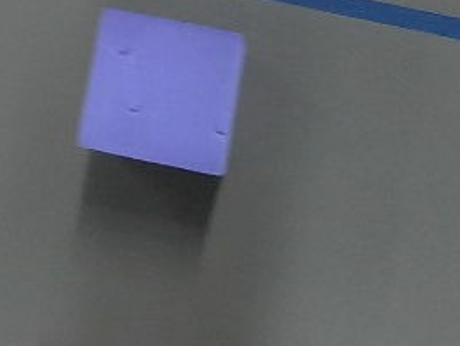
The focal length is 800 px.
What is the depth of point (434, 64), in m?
0.386
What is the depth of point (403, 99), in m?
0.386
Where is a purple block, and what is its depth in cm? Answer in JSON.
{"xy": [166, 75], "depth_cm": 33.8}
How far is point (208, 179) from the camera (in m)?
0.392
